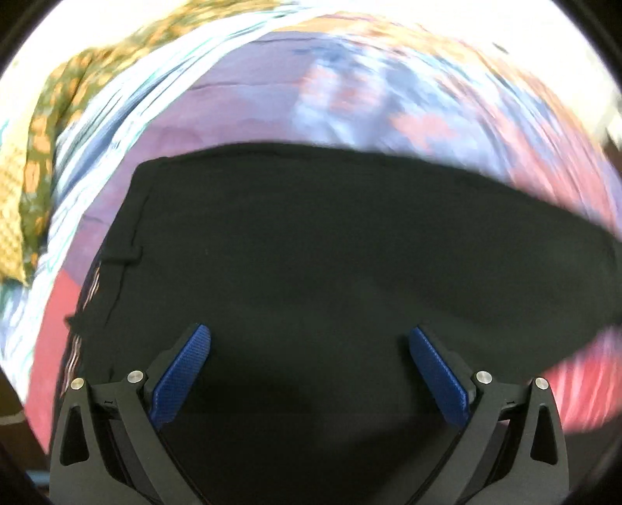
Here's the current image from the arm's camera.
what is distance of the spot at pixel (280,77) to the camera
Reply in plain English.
It's roughly 26.2 cm from the lens.
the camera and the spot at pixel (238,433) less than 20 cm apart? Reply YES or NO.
YES.
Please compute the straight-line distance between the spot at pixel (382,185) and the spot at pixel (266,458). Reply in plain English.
Somewhere around 19.1 cm.
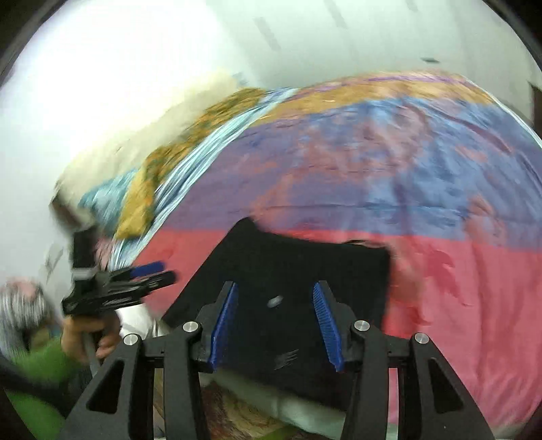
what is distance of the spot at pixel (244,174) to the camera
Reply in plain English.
It's roughly 64.4 cm from the lens.
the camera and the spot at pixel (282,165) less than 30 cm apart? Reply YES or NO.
NO.
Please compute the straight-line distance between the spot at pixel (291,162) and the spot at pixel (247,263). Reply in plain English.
Somewhere around 33.8 cm.
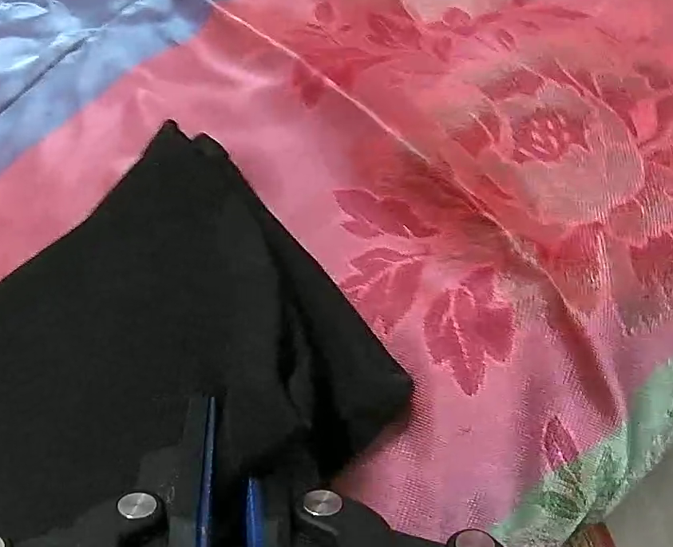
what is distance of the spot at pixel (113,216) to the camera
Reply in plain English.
It's roughly 15.7 cm from the lens.
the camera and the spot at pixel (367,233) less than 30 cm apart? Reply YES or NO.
YES.
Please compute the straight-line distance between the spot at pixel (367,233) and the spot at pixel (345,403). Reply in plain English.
Somewhere around 5.2 cm.
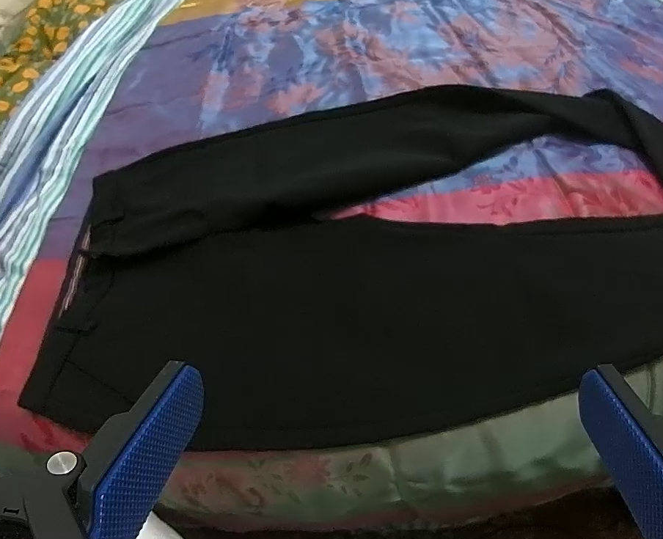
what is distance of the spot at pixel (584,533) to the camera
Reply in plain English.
It's roughly 58.1 cm from the lens.
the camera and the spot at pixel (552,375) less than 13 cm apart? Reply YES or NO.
NO.
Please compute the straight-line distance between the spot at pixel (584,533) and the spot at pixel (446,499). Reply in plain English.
Somewhere around 49.7 cm.
